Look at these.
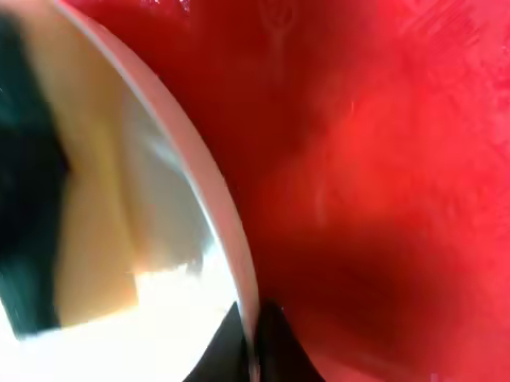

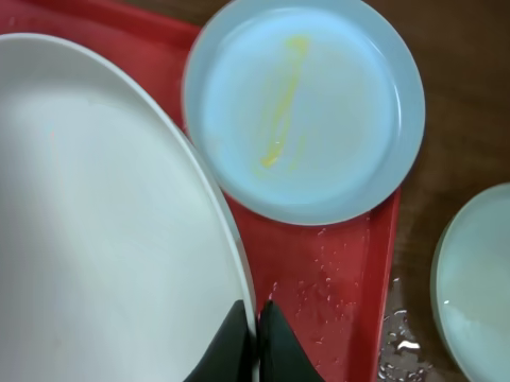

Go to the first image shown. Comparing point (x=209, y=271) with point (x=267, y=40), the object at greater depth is point (x=209, y=271).
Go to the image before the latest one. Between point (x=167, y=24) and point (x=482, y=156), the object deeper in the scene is point (x=167, y=24).
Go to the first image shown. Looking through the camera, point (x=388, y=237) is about 3 in away.
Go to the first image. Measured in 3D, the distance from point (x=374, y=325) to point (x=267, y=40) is 3 in.
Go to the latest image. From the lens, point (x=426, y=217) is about 11 in away.
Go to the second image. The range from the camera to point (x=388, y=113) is 11 in.
